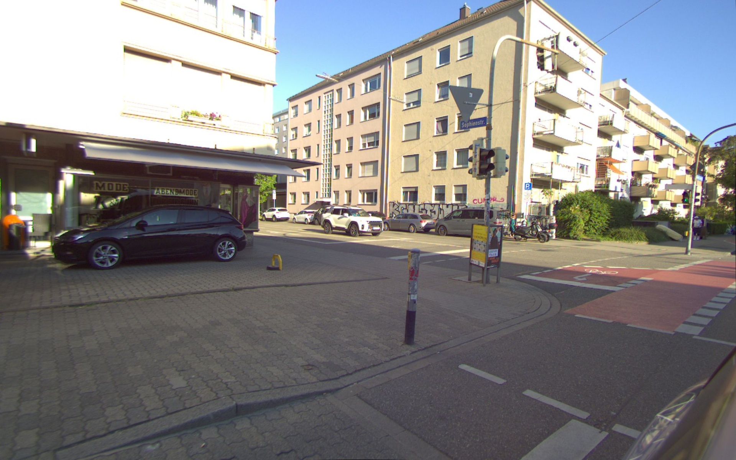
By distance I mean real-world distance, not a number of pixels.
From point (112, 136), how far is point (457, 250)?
1155 cm

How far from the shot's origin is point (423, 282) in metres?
7.94

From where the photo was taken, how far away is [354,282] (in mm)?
7489

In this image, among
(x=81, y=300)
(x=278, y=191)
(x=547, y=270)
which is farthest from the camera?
(x=278, y=191)

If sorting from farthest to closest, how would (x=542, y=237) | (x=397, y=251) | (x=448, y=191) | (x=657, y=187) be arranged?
(x=657, y=187) > (x=448, y=191) > (x=542, y=237) > (x=397, y=251)

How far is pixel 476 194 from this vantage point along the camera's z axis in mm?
28941

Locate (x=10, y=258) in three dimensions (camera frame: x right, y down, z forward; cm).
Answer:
(-868, 77, 938)

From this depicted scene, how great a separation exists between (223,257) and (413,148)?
26134mm

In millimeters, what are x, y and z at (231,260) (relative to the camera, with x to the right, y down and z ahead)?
(-3496, 894, 10095)

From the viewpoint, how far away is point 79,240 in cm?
824

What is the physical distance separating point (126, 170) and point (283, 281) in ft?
22.9

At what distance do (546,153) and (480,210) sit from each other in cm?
819

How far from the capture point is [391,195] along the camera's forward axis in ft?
118

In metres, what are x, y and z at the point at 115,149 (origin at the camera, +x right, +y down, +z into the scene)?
(-5.90, -1.75, 9.07)

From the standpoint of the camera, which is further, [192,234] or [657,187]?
[657,187]

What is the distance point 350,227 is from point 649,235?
57.3ft

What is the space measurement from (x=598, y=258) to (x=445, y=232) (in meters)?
13.4

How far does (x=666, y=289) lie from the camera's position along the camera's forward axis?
296 inches

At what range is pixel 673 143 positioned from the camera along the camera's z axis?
4636 cm

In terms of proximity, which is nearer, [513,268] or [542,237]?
[513,268]

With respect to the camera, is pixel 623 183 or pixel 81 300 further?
pixel 623 183

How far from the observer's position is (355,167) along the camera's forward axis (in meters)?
40.0

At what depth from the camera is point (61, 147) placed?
10.6m
